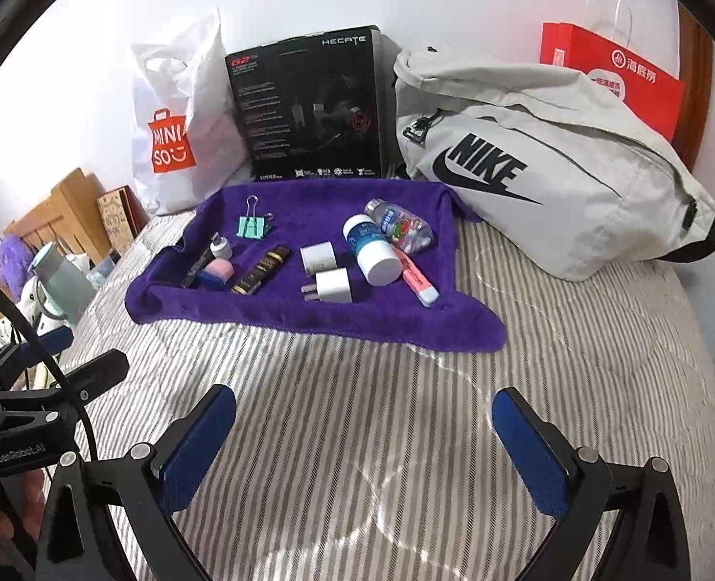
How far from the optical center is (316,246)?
0.961 ft

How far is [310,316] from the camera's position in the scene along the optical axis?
0.795ft

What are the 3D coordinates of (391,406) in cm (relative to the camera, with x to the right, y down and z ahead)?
(2.5, 8.6, 21.2)

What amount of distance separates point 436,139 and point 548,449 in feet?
1.141

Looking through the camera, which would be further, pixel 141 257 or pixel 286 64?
pixel 141 257

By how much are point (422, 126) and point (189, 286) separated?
34.4 cm

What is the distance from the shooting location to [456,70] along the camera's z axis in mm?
249

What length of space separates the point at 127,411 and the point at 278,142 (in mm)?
404

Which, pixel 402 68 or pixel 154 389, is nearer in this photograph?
pixel 154 389

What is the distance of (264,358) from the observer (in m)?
0.252

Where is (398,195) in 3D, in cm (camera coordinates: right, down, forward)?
(5.0, -11.9, 35.9)

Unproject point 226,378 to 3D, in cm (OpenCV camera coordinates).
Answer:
(-11.7, 7.7, 24.1)

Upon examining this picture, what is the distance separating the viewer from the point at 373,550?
0.140m

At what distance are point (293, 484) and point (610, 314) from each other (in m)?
0.337

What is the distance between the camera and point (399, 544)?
0.464 ft

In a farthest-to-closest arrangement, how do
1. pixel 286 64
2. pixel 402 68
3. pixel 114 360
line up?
pixel 286 64 > pixel 402 68 > pixel 114 360

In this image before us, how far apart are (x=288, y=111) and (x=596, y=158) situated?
1.243 feet

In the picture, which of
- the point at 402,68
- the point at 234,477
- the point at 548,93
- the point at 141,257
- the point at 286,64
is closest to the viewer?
the point at 234,477

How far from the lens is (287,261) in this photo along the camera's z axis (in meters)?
0.323

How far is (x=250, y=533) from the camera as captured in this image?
0.494 ft

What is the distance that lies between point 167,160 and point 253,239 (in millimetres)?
206

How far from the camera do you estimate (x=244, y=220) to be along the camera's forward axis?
0.361m
